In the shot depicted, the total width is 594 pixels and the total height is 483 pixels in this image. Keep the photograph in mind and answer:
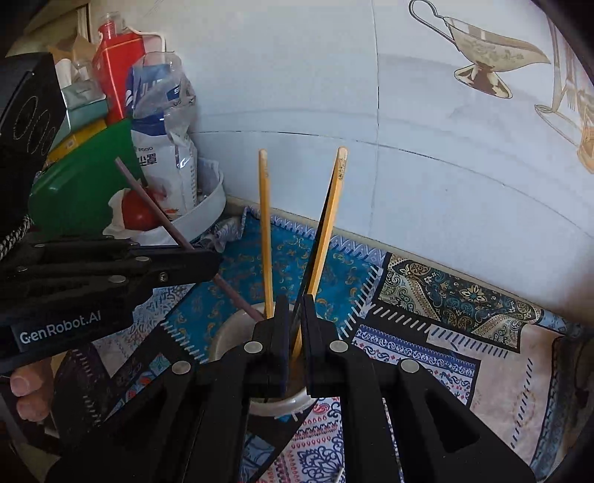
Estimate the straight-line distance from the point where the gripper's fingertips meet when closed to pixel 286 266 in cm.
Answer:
20.6

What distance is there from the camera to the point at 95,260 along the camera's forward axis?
0.343 feet

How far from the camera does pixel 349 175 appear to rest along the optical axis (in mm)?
254

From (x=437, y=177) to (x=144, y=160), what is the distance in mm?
343

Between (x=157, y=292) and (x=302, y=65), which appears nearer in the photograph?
(x=302, y=65)

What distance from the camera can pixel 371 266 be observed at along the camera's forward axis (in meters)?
0.308

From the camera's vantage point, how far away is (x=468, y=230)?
7.73 inches

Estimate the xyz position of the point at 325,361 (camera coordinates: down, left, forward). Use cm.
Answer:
(4.2, -1.2, 7.4)

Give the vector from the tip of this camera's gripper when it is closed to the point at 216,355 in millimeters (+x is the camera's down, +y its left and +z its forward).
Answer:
(50, 59, 31)

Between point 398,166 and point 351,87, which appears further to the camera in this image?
point 398,166

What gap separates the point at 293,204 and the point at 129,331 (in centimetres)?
32.6

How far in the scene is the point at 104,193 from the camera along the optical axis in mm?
320

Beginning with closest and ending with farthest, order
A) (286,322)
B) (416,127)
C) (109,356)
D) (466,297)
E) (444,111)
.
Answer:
(286,322), (444,111), (416,127), (466,297), (109,356)

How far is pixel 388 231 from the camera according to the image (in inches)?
10.57

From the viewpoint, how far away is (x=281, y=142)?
277 mm

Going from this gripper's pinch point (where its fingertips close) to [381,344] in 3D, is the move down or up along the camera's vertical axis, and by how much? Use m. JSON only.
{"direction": "down", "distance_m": 0.078}

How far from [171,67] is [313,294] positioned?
318 mm

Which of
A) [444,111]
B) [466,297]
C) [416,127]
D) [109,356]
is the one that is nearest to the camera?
[444,111]

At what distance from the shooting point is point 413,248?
0.258 m

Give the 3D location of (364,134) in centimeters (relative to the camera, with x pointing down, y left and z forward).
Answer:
(-11.5, -7.7, 20.9)

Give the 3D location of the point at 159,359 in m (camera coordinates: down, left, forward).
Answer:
(0.152, 0.176, 0.242)

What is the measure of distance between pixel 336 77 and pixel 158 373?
40.2 centimetres

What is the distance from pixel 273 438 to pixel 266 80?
1.301 ft

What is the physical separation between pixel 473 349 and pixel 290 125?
363 mm

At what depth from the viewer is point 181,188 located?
26.9 centimetres

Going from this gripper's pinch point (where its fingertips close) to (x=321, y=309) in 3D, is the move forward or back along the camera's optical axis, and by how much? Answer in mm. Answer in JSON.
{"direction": "forward", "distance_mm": 149}
